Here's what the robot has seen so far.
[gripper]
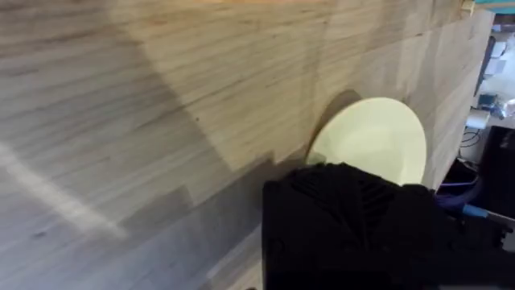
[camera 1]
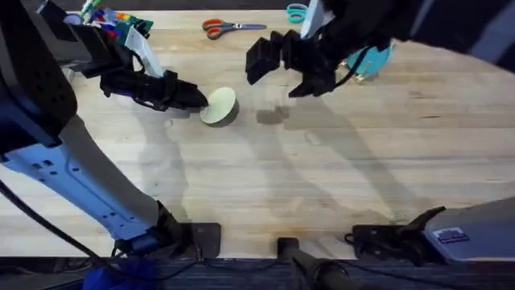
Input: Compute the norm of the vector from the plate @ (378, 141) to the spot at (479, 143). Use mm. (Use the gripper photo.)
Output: 2604
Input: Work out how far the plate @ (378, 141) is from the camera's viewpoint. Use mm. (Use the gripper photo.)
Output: 210
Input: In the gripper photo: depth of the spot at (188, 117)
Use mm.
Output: 118
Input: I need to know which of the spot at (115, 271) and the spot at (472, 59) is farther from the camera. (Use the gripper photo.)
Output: spot at (472, 59)
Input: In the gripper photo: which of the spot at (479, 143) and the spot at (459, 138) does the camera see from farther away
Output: spot at (479, 143)
